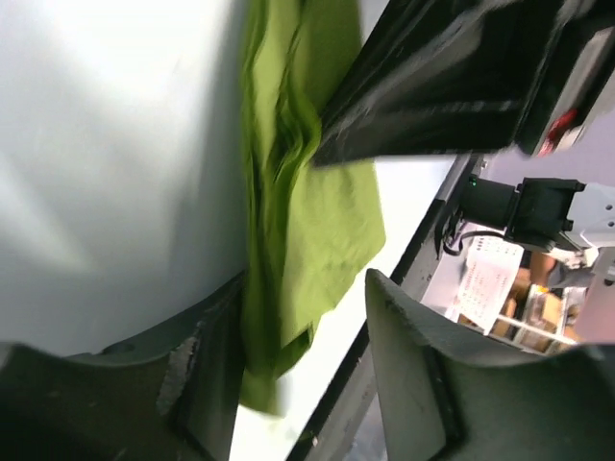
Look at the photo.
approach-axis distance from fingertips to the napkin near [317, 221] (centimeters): 3.2
